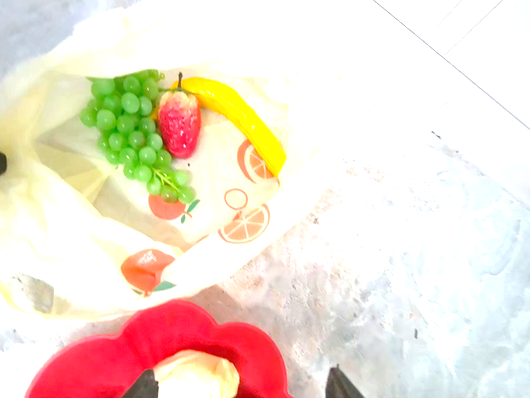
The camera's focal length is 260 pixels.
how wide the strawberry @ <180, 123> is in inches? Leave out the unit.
2

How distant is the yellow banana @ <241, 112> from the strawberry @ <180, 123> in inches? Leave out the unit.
3

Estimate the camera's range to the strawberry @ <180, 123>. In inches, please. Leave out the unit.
12

